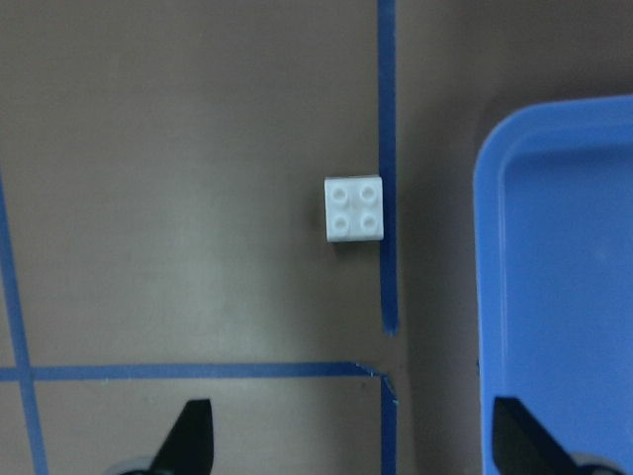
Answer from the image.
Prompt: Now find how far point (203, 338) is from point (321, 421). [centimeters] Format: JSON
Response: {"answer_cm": 9.1}

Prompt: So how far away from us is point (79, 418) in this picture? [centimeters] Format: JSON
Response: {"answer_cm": 29.6}

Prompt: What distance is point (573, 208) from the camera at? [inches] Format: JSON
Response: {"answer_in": 10.2}

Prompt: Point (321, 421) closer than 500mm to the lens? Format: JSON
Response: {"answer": true}

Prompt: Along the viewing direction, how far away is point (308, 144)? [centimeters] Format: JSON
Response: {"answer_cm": 26.7}

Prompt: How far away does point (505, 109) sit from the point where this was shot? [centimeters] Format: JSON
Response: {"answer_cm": 25.9}

